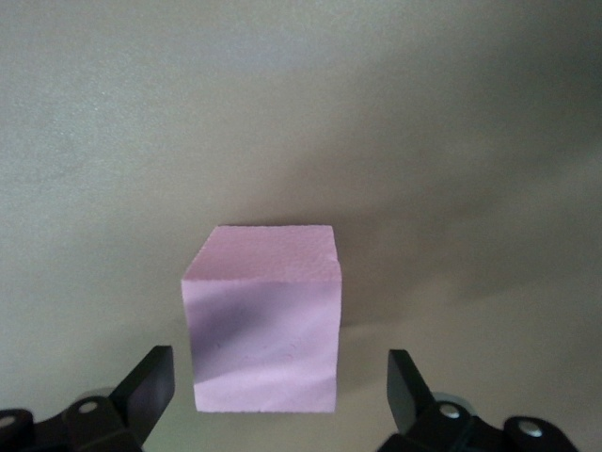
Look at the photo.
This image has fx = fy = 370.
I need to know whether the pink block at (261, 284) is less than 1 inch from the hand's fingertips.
No
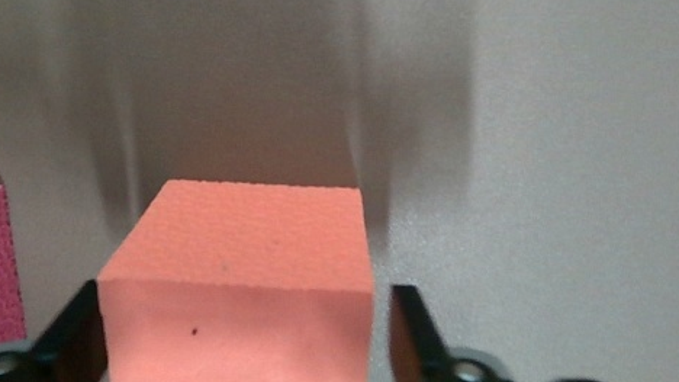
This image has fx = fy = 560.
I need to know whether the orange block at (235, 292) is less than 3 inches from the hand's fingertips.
Yes
